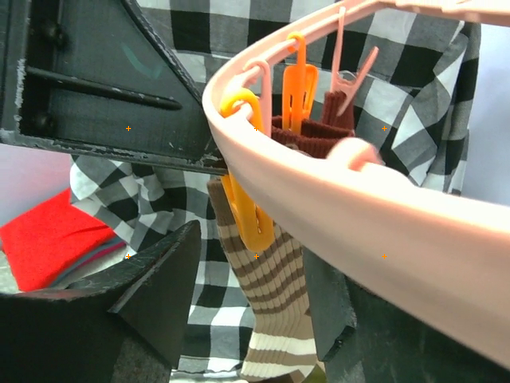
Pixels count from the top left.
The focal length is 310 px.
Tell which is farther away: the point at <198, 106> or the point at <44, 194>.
point at <44, 194>
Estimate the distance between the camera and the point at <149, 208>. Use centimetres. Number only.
42.3
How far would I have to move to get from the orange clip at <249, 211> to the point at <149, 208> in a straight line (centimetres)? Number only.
32.6
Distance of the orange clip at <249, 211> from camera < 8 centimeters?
No.
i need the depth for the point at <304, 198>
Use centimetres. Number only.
7.1
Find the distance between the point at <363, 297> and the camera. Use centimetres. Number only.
6.3
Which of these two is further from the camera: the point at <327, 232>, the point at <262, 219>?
point at <262, 219>
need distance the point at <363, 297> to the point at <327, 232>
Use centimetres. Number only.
1.5
